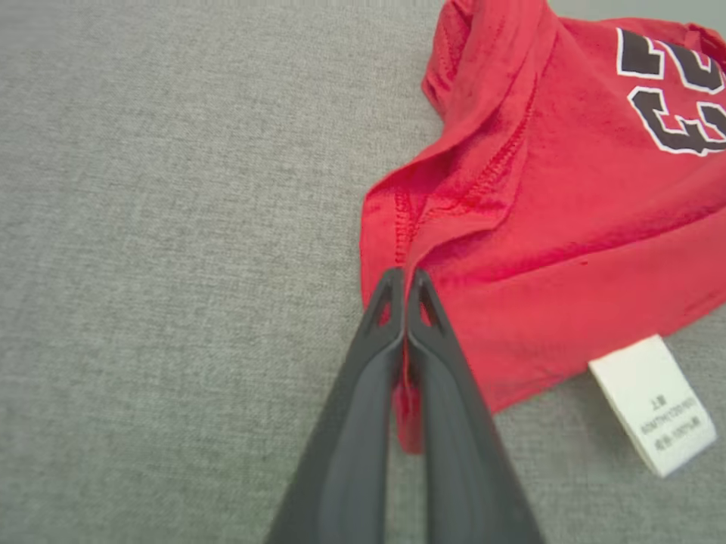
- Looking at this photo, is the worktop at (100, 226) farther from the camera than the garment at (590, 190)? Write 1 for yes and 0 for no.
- 0
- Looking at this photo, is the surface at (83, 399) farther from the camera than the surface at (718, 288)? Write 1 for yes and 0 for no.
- 0
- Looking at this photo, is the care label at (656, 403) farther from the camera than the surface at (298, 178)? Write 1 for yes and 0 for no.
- 0
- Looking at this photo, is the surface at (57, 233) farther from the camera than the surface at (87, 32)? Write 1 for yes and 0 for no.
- 0
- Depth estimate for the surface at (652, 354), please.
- Around 11.2 centimetres
